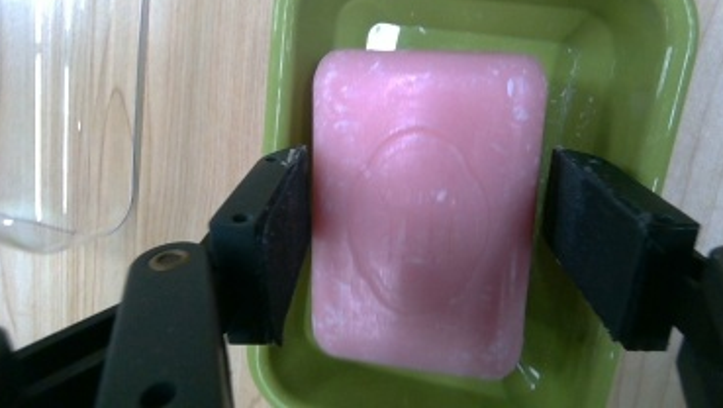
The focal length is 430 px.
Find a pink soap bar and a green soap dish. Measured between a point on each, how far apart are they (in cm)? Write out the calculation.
Pink soap bar: at (430, 116), depth ≈ 7.6 cm
Green soap dish: at (577, 0), depth ≈ 10.0 cm
Difference in the image plane ≈ 4.8 cm
Depth difference = 10.0 − 7.6 = 2.4 cm
Total distance = √(difference in the image plane² + depth difference²) = √(4.8² + 2.4²) = 5.4 cm
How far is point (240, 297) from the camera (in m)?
0.069
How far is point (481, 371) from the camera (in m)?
0.082
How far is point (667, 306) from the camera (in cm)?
6.7
